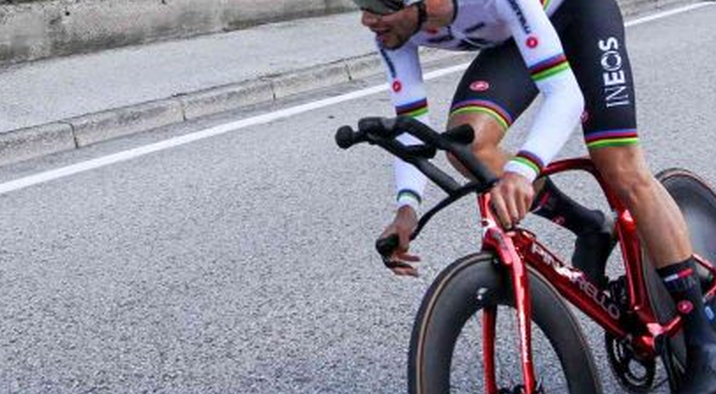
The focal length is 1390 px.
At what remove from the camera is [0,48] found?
10.7m

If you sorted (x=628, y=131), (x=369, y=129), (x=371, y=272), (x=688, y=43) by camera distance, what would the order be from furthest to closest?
1. (x=688, y=43)
2. (x=371, y=272)
3. (x=628, y=131)
4. (x=369, y=129)

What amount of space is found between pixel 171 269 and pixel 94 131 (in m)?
2.99

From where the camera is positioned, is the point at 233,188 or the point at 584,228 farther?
the point at 233,188

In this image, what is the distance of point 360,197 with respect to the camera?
747 centimetres

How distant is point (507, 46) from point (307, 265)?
2.29 metres

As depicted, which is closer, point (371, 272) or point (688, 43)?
point (371, 272)

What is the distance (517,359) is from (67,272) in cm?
312

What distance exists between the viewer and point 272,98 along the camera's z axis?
34.2ft

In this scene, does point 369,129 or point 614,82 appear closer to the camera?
point 369,129

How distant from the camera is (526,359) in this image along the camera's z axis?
3402 mm

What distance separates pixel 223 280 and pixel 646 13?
36.8ft

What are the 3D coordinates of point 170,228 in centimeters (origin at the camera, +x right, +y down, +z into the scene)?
(-92, 16, 681)

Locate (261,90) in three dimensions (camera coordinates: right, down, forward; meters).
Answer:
(-0.71, -0.78, 10.34)

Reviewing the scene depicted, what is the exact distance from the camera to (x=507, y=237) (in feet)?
11.2

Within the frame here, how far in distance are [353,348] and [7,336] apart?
4.31 feet

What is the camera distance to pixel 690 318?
422 cm

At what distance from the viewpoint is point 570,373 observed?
3472 millimetres

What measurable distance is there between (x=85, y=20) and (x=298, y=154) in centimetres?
361

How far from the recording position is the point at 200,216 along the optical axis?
7.03m

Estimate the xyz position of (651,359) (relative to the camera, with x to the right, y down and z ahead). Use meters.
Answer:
(0.90, 0.50, 4.27)

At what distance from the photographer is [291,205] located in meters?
7.27

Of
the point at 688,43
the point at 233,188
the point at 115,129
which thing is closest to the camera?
the point at 233,188
